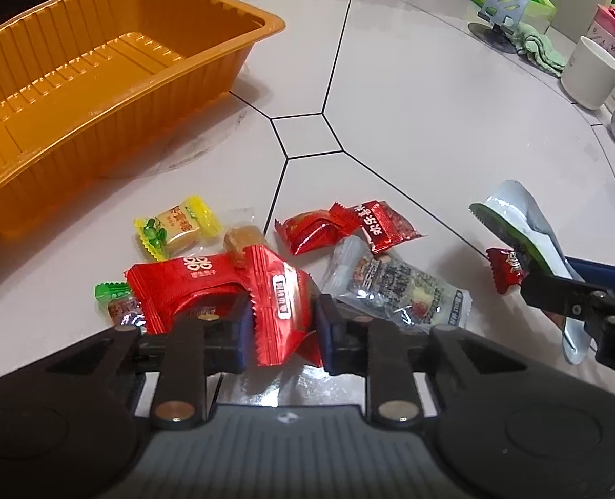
Compute the depth of the spot at (3, 90) in camera coordinates. Answer: Roughly 24.4 cm.
What's the spatial distance between the spot at (3, 90) and the spot at (157, 282)? Answer: About 26.7 cm apart.
What is the range offset of the spot at (308, 145) behind the spot at (157, 282)? Answer: By about 10.3 cm.
Tell me the distance between the camera and the spot at (147, 446). Answer: 5.3 cm or so.
Distance of the spot at (393, 346) from the lens? Answer: About 9.1 cm from the camera.
checking depth order, the spot at (339, 1) or the spot at (87, 267) nearer the camera? Answer: The spot at (87, 267), by the look of it.
